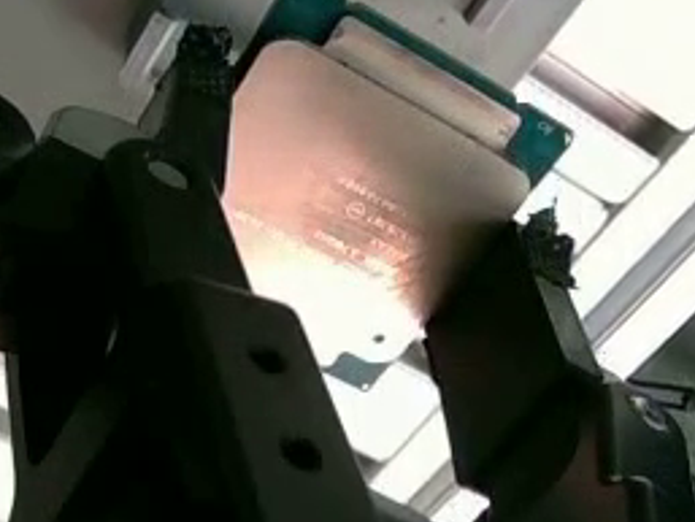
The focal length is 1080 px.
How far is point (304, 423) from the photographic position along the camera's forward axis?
8.0cm

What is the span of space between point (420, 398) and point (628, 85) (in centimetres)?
9.9

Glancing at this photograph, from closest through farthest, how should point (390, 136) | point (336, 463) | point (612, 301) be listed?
1. point (336, 463)
2. point (390, 136)
3. point (612, 301)

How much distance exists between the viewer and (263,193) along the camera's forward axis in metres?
0.145

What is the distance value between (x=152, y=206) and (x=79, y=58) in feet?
0.445

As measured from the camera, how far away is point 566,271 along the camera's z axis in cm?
14.6

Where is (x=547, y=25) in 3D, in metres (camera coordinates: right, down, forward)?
(0.041, -0.049, 0.227)

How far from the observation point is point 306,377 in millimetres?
85

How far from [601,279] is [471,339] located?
0.432ft

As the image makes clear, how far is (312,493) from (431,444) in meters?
0.227

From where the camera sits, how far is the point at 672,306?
27.6 cm

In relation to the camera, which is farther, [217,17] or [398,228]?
[217,17]

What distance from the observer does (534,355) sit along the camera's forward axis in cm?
13.5

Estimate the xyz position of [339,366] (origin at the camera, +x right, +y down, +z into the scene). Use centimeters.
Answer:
(-0.1, 1.6, 16.3)

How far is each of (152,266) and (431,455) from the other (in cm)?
21.7

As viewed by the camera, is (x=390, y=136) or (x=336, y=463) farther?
(x=390, y=136)

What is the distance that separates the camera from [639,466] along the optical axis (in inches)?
4.29

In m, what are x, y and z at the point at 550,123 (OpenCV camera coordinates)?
(0.027, -0.018, 0.145)

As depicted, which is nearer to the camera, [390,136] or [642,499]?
[642,499]

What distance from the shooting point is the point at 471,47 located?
8.98 inches

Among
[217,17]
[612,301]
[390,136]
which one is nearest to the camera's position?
[390,136]

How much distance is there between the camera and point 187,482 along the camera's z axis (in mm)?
74

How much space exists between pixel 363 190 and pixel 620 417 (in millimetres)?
48
